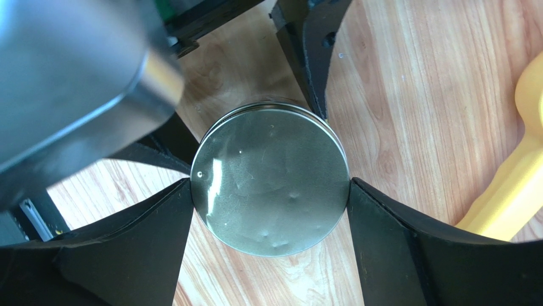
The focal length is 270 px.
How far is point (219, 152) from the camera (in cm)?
13.4
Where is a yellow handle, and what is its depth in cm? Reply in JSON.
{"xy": [508, 204], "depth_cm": 16.9}
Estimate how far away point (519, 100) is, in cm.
16.8
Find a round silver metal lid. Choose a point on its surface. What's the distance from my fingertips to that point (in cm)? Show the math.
Where the fingertips would meet: pixel (266, 183), depth ≈ 14.9 cm
Round silver metal lid: pixel (270, 177), depth ≈ 13.6 cm
Forward = object depth - fingertip depth = 13.6 - 14.9 = -1.3 cm
Right of the fingertips ≈ 0.2 cm
Down from the fingertips ≈ -0.5 cm
Straight-line distance = √(forward² + right² + down²) = √((-1.3)² + 0.2² + (-0.5)²) = 1.4 cm
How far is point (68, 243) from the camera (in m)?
0.062
